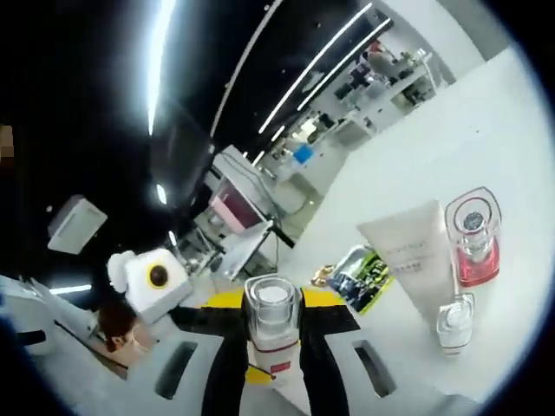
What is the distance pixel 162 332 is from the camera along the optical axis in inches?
4.82

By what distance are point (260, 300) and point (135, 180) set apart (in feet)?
10.991

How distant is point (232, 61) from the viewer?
2133 mm

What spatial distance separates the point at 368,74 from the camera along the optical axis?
316.4 centimetres

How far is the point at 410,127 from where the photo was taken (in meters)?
0.581

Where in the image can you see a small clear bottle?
(453, 320)

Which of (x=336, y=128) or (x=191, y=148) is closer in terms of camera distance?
(x=191, y=148)

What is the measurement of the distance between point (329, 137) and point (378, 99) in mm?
1266

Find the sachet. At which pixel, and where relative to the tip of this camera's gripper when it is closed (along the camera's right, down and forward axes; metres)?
[357,277], offset (0.148, 0.077, 0.184)

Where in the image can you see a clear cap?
(473, 241)

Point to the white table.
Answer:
(486, 147)

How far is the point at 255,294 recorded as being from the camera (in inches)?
3.85

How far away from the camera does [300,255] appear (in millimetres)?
604

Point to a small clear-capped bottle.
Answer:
[272,322]

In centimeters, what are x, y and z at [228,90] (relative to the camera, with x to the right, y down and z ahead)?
(-81.0, -207.6, 267.3)

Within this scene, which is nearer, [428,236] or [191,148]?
[428,236]

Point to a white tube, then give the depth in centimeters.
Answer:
(412,258), 9.3 centimeters

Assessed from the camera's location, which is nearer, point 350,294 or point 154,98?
point 350,294

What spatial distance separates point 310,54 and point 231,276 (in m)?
4.709

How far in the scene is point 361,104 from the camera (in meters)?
3.882

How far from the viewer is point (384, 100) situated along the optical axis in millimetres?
1692

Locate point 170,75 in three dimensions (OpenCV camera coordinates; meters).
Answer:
(-1.399, -1.788, 1.684)

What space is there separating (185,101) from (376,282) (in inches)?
125.53
